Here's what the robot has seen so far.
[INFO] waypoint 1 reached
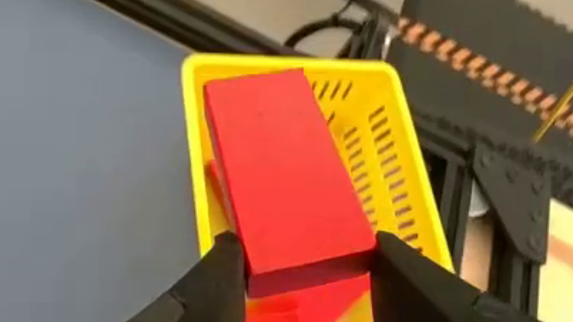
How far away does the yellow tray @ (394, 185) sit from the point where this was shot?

That's 24.2cm.

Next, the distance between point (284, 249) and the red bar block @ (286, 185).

approx 1.7cm

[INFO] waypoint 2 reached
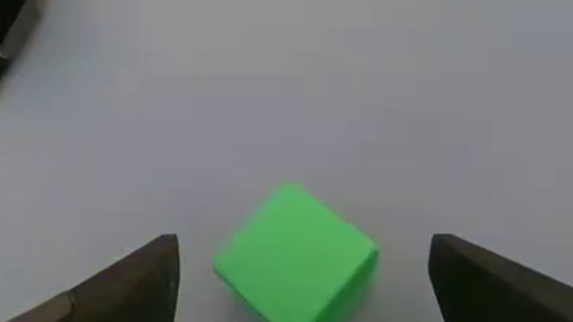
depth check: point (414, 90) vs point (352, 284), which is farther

Farther: point (414, 90)

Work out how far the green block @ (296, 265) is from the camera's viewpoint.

It's roughly 12.1cm from the lens.

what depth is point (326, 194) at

About 16.3cm from the camera.

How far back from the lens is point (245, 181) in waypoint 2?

Somewhere near 17.0cm.

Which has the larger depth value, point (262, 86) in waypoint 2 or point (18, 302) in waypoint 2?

That would be point (262, 86) in waypoint 2.

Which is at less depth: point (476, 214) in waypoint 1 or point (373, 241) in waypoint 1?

The closer one is point (373, 241) in waypoint 1.

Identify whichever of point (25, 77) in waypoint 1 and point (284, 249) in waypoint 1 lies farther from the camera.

It would be point (25, 77) in waypoint 1.

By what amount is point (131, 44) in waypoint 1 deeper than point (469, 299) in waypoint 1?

Around 19.4cm deeper.

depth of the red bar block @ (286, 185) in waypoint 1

11.1cm or so.

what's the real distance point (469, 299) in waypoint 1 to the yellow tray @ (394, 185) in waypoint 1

17.2cm or so.

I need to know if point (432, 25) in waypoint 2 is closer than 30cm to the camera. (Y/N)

Y

